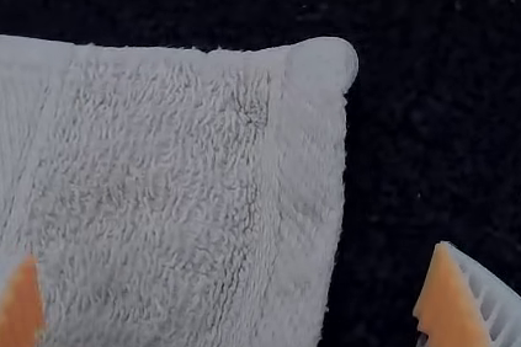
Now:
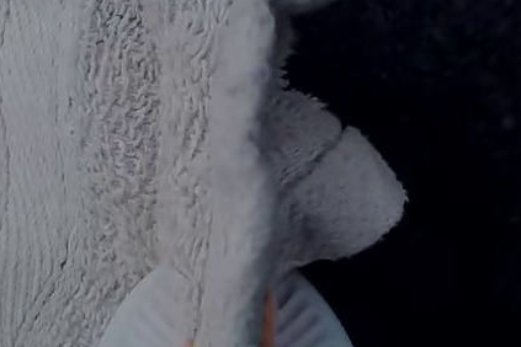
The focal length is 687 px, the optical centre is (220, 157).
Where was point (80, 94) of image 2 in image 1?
moved
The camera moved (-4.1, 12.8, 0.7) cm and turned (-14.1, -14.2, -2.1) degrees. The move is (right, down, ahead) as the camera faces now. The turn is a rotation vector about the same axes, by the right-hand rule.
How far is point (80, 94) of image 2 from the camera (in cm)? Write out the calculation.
Same point in image 1: it moved, so can't triangulate
Depth by eye ≈ 14.1 cm
